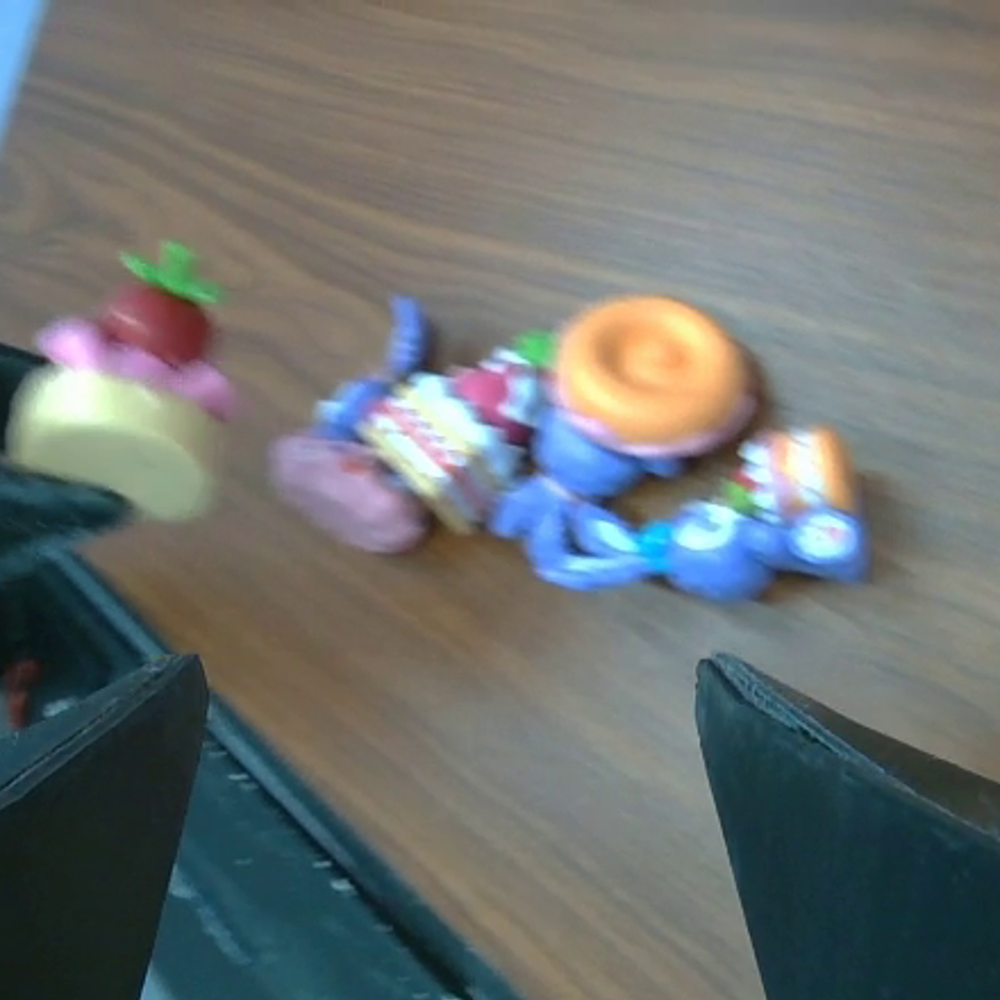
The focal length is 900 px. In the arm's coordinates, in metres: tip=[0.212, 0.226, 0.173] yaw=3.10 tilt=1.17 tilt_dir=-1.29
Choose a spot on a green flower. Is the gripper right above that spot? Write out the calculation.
Green flower: at (176, 278)
Where the gripper would land: (761, 692)
Error right in the picture ≈ -0.101 m
Error up in the picture ≈ 0.107 m
Picture right, in the arm's axes = (cos(yaw), sin(yaw)) = (cos(3.10), sin(3.10)) = (-0.999, 0.042)
Picture up, in the arm's axes = (-sin(yaw), cos(yaw)) = (-0.042, -0.999)
Move = error right * picture right + error up * picture up = -0.101 * (-0.999, 0.042) + 0.107 * (-0.042, -0.999) = (0.096, -0.111) m
New position = tip + move = (0.212, 0.226) + (0.096, -0.111) = (0.308, 0.115) m
Length of the move = sqrt(0.096^2 + (-0.111)^2) = 0.147 m
Lined up (within 0.02 m)? 0.147 >= 0.02, so no
